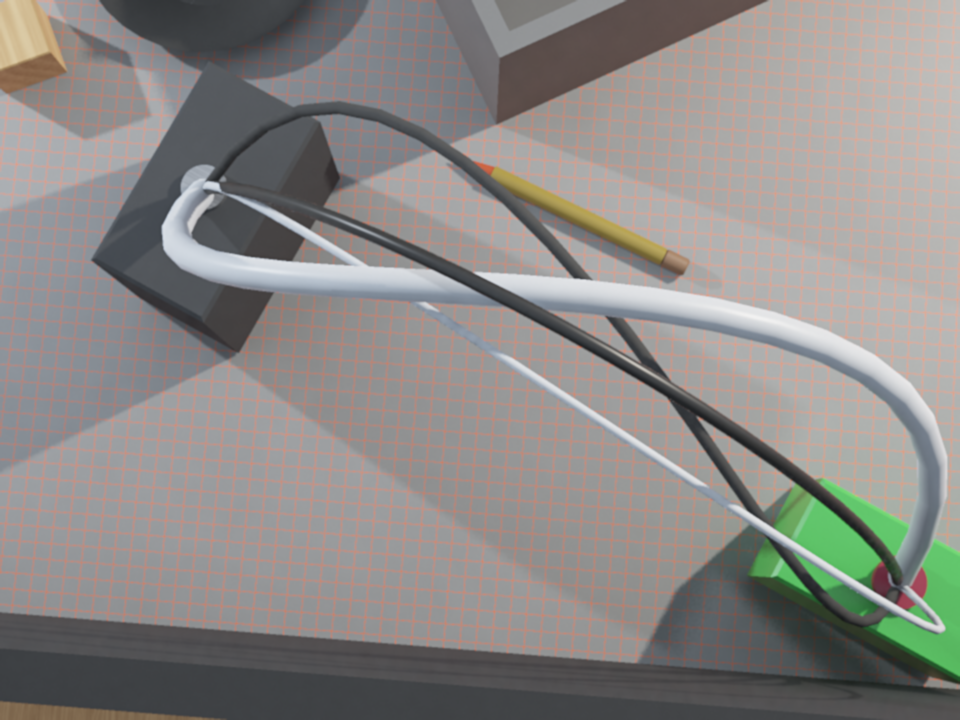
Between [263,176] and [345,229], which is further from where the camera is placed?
[263,176]

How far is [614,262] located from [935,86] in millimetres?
207

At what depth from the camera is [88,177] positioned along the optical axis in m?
0.88

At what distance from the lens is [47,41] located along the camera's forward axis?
0.85m

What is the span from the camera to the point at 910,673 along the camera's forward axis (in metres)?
0.85

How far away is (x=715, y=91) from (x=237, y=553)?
36.8 cm

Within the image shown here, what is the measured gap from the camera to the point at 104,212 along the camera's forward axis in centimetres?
87.8

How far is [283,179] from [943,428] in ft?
1.26

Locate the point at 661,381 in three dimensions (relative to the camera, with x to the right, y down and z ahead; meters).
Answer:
(0.066, 0.008, 0.572)

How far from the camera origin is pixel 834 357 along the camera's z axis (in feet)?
2.04

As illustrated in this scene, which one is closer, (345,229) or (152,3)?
(345,229)

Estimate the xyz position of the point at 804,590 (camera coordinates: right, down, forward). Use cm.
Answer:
(16.0, 11.4, 78.1)

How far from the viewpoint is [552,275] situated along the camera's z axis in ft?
2.87

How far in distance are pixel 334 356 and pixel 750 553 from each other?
25.0 cm

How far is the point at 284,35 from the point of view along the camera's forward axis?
0.89 m

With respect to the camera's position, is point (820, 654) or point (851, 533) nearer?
point (851, 533)

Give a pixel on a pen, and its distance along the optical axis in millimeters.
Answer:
(588, 220), 868 millimeters

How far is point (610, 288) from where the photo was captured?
1.973ft
